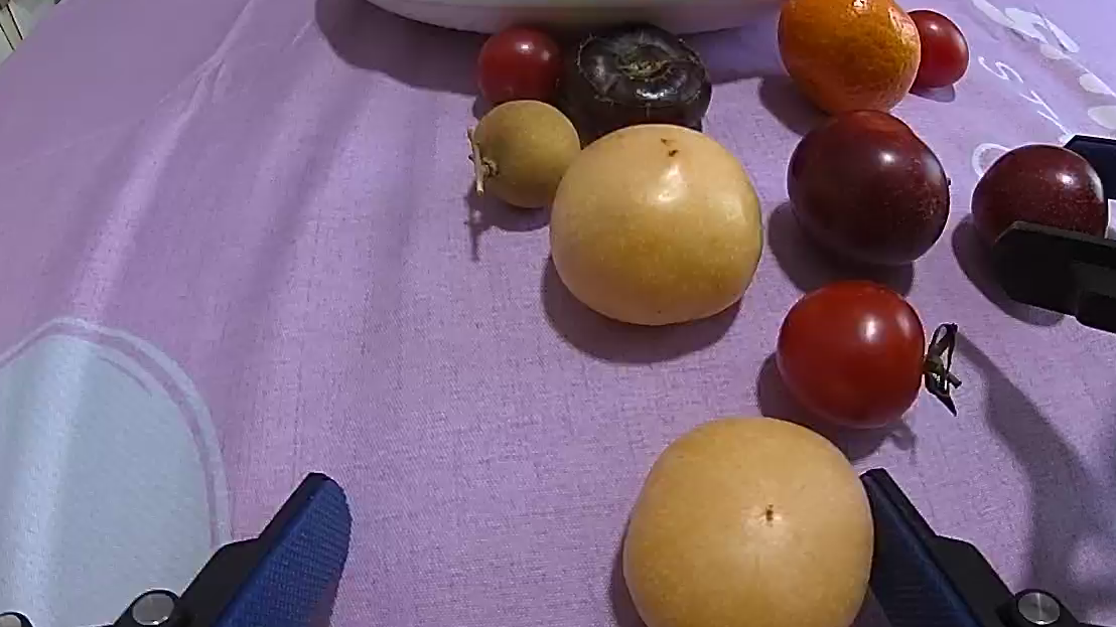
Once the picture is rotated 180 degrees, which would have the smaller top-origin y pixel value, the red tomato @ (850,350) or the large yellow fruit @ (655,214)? the red tomato
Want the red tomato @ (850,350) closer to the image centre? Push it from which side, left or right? right
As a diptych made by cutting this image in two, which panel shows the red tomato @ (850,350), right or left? right
